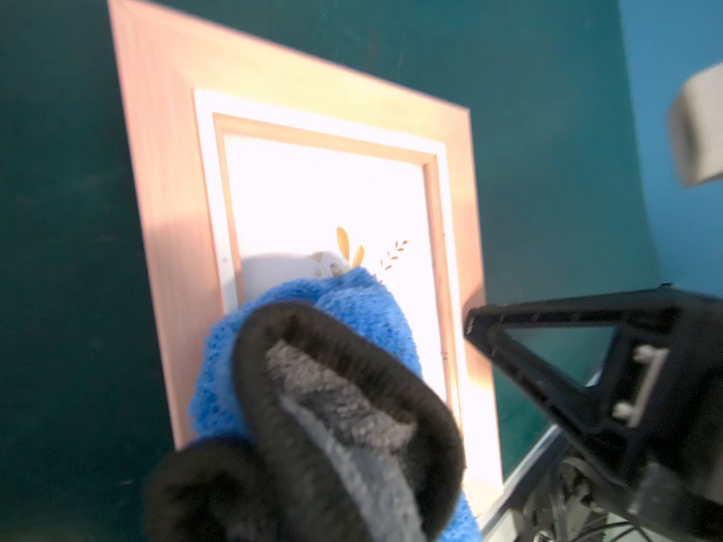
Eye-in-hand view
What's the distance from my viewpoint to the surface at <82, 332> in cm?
9.0 centimeters
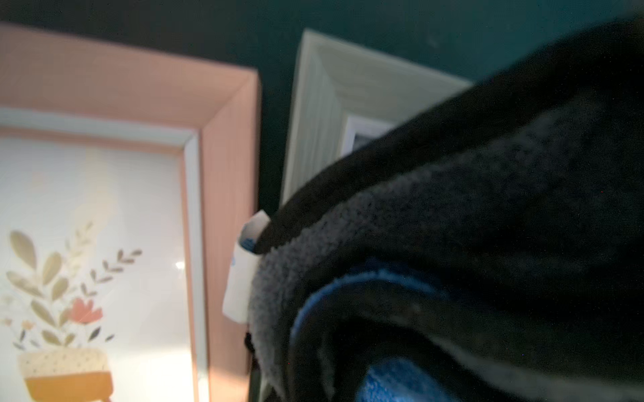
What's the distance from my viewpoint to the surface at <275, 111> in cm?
8.7 centimeters
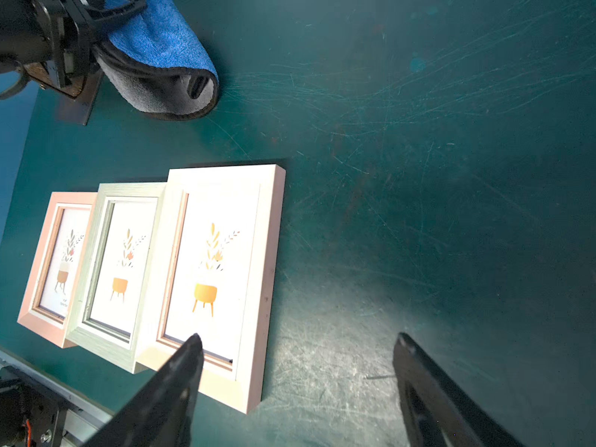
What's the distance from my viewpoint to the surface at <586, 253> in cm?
15.3 centimeters
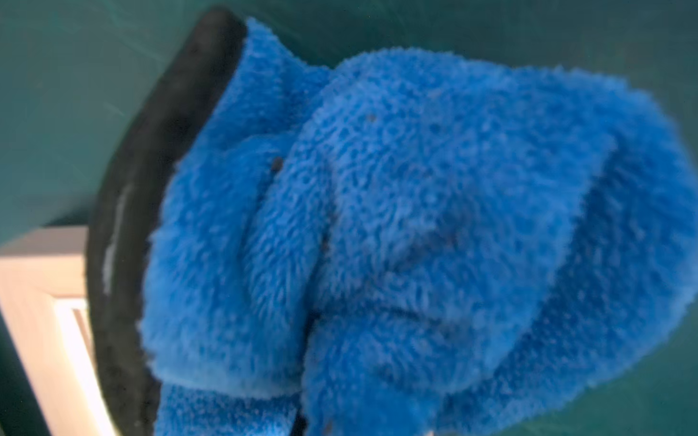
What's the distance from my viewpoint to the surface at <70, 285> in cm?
10.0 centimeters
